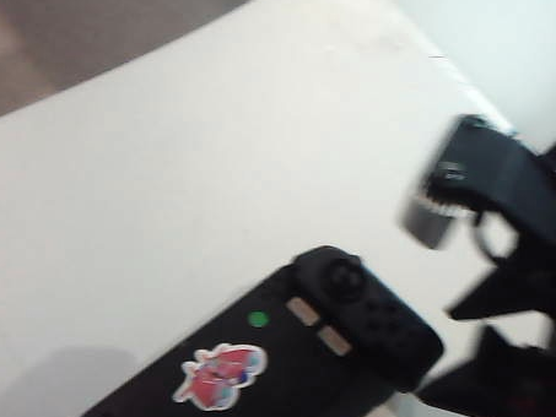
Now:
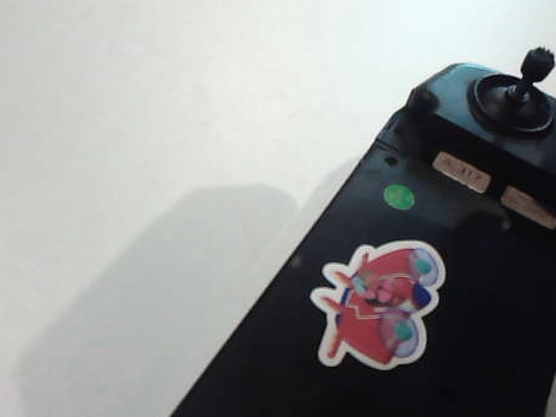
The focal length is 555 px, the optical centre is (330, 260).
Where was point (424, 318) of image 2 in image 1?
[240, 389]
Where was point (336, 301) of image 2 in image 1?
[196, 369]
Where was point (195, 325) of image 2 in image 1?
[131, 360]
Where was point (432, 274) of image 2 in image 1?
[255, 366]
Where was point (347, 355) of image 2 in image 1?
[188, 399]
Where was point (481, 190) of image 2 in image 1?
[309, 324]
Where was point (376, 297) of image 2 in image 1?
[217, 372]
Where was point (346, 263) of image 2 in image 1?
[210, 350]
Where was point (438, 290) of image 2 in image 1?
[256, 375]
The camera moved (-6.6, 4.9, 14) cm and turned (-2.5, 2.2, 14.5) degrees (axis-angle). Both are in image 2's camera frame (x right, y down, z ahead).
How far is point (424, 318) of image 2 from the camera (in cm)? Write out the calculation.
Match in image 1: (240, 389)
Lens distortion: small
Without the rotation = (240, 389) rotated by (2.5, -2.2, -14.5) degrees = (251, 386)
Parallax in x = 251 - 424 = -173 px
Pixels from centre = 251 - 330 = -79 px
Depth = (focal length * move right - pixels from centre * move ahead) / parallax = (555 * (-6.6) - (-79) * 14) / (-173) = (-3663 - (-1106)) / (-173) = -2557 / (-173) = 14.8 cm
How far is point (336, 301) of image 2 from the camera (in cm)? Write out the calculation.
Match in image 1: (196, 369)
Lens distortion: small
Without the rotation = (196, 369) rotated by (2.5, -2.2, -14.5) degrees = (203, 378)
Parallax in x = 203 - 336 = -133 px
Pixels from centre = 203 - 330 = -127 px
Depth = (focal length * move right - pixels from centre * move ahead) / parallax = (555 * (-6.6) - (-127) * 14) / (-133) = (-3663 - (-1778)) / (-133) = -1885 / (-133) = 14.2 cm
